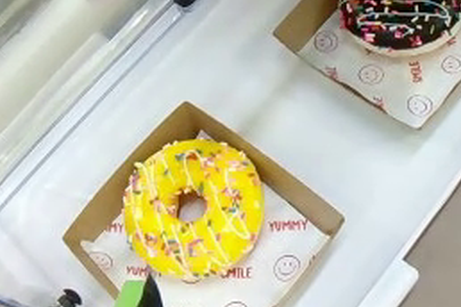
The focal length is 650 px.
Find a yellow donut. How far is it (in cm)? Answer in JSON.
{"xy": [201, 248], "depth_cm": 39.0}
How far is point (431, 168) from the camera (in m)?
0.42
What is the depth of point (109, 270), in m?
0.40
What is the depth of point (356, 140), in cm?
44.0
